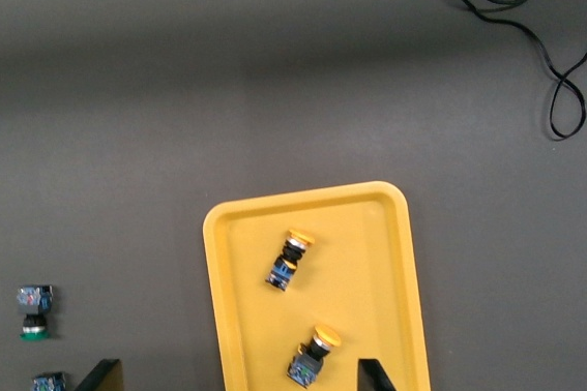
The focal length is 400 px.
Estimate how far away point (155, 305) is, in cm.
58.1
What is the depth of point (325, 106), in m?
0.54
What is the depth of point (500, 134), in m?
0.51
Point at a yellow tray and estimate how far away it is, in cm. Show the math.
Pixel: (353, 284)
Endpoints: (218, 332), (419, 304)
Apparent size = sqrt((419 - 218)**2 + (332 - 304)**2) = 203 px
Actual size ~ 26.4 cm
Distance = focal length * actual size / apparent size = 400 * 26.4 / 203 = 52.0 cm
